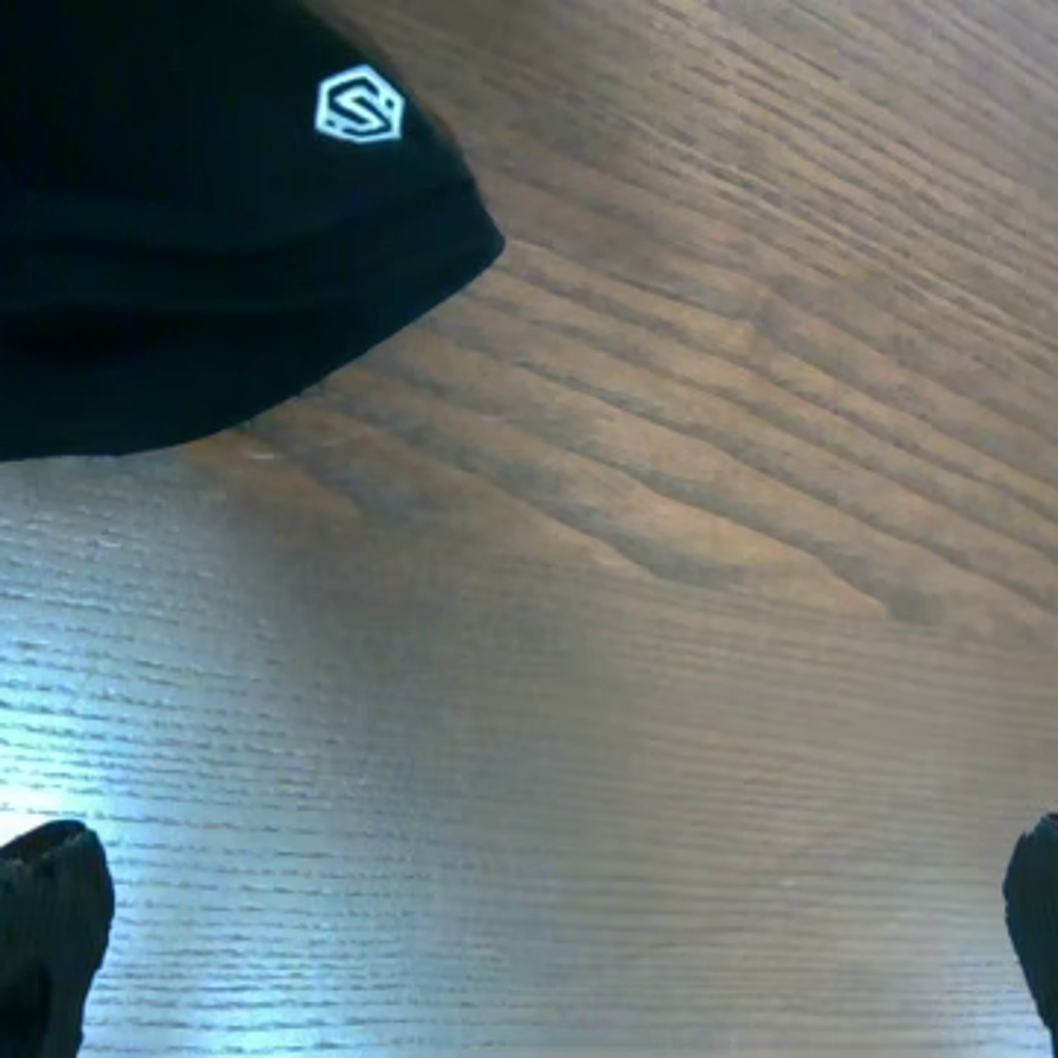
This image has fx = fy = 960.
Does the small white logo at x=362, y=104 surpass 2 inches in width? Return a boolean.
Answer: False
How far is the black cloth at x=80, y=289 from me, looking through this camera (inches)? Leave out the unit.
Answer: 6.7
please estimate depth for the small white logo at x=362, y=104
I need it in inches. Leave out the unit.
Answer: 7.6
